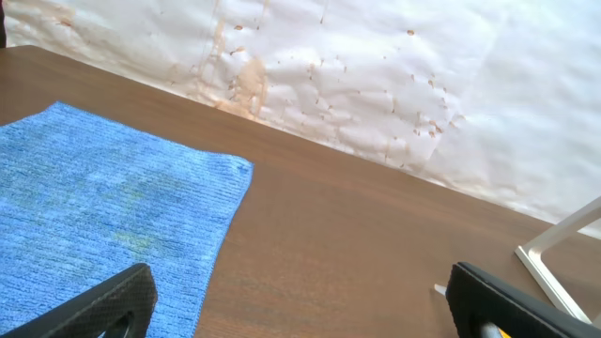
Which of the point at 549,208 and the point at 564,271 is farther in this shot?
the point at 549,208

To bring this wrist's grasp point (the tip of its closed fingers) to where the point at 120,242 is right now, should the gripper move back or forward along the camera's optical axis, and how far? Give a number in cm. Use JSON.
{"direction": "forward", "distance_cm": 18.3}

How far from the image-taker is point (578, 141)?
0.59 metres

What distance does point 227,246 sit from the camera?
1.048 ft

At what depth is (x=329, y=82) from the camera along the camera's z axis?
1.873ft

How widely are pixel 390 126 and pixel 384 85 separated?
0.08 meters

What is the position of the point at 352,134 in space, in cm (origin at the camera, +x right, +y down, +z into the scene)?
(11.8, -7.1, 61.1)

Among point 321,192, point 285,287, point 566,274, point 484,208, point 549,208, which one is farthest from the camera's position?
point 549,208

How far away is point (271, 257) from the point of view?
1.071 feet

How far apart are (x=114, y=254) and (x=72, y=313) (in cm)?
23.1

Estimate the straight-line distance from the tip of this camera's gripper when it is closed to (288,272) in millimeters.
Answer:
232

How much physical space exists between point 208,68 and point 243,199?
31.1 centimetres

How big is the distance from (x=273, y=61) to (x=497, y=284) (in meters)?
0.55

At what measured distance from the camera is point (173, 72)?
58.6 centimetres

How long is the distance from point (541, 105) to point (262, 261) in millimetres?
595

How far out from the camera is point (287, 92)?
1.918 ft

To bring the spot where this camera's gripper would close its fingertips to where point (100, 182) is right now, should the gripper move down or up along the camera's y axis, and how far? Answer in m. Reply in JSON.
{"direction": "up", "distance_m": 0.022}

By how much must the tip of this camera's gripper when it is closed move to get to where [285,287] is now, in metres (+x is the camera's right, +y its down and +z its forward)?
(-0.008, 0.081, 0.204)

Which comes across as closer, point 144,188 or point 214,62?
point 144,188

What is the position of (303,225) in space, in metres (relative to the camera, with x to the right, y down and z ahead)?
(0.012, 0.071, 0.388)

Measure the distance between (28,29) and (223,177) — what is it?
519mm

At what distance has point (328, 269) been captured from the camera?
339mm

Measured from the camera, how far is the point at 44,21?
564 millimetres

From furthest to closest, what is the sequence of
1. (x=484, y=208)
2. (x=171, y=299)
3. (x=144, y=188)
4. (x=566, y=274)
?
(x=484, y=208), (x=566, y=274), (x=144, y=188), (x=171, y=299)

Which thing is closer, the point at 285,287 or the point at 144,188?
the point at 285,287

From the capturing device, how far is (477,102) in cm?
56.8

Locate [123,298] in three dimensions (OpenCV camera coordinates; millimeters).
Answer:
(-47, 36, 84)
